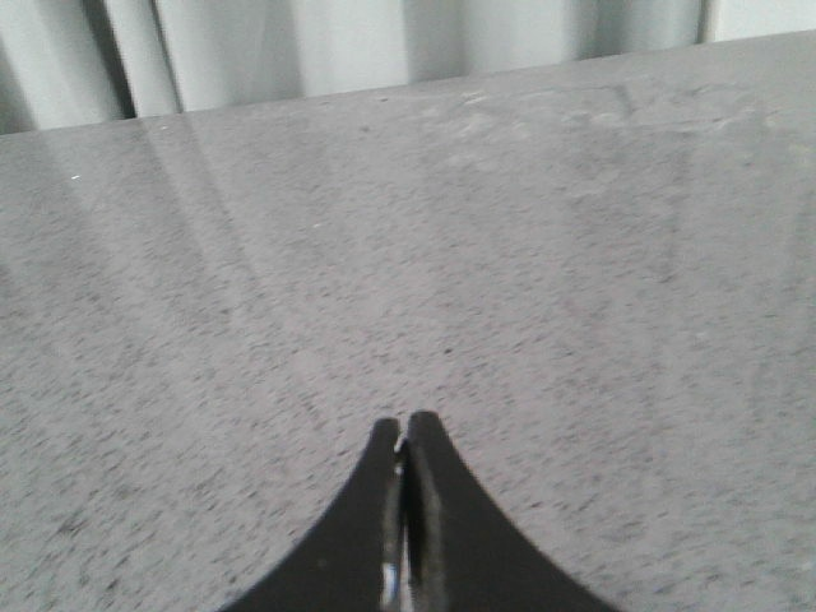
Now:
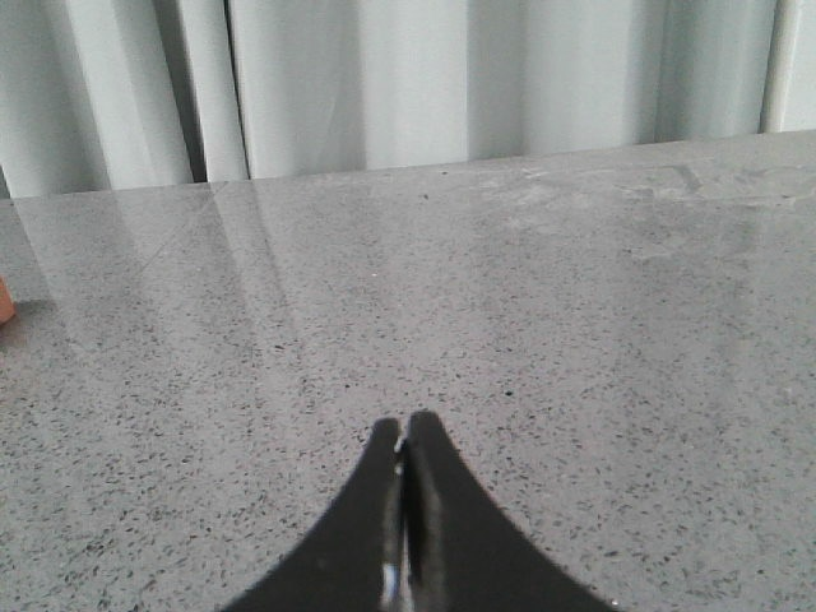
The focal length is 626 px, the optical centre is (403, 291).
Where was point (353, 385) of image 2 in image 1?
[300, 350]
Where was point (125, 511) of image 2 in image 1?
[92, 492]
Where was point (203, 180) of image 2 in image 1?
[132, 116]
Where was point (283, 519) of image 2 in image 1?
[241, 491]
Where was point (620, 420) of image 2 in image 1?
[547, 373]
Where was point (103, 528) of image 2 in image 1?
[73, 509]
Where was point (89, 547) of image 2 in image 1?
[63, 529]
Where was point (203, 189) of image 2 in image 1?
[133, 126]
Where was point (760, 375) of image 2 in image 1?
[674, 320]
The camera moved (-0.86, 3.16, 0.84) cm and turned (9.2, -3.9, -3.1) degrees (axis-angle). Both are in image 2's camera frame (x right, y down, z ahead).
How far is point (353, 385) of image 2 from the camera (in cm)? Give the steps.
Match in image 1: (300, 350)
Lens distortion: small
Corrected for the turn = (300, 350) rotated by (-9.2, 3.9, 3.1) degrees = (335, 448)
Disparity in y = 448 − 385 = 63 px
Pixels from centre = 448 − 291 = 157 px
Depth = (focal length × move down − pixels from centre × move ahead) ÷ disparity = (626 × 3.16 − 157 × 0.84) ÷ 63 = (1978.16 − 131.88) ÷ 63 = 1846.28 ÷ 63 = 29.3 cm
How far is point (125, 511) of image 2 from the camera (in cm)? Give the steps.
Match in image 1: (92, 492)
Lens distortion: small
Corrected for the turn = (92, 492) rotated by (-9.2, 3.9, 3.1) degrees = (112, 584)
Disparity in y = 584 − 511 = 73 px
Pixels from centre = 584 − 291 = 293 px
Depth = (focal length × move down − pixels from centre × move ahead) ÷ disparity = (626 × 3.16 − 293 × 0.84) ÷ 73 = (1978.16 − 246.12) ÷ 73 = 1732.04 ÷ 73 = 23.7 cm
